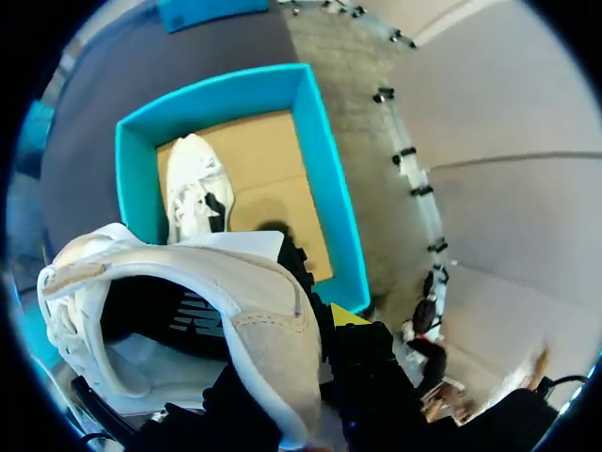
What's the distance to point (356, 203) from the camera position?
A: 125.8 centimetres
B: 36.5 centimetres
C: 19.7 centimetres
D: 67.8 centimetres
A
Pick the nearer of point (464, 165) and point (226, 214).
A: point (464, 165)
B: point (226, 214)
B
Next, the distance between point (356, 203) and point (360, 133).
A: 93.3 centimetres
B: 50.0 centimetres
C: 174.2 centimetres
B
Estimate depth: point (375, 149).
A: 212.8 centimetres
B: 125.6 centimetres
B
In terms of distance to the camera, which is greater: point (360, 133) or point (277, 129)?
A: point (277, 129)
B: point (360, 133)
B
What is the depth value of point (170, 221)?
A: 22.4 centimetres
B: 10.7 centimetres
A
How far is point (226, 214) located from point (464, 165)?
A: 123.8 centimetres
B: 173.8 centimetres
A
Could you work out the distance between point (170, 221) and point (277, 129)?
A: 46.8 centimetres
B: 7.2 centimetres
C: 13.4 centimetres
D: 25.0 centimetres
D
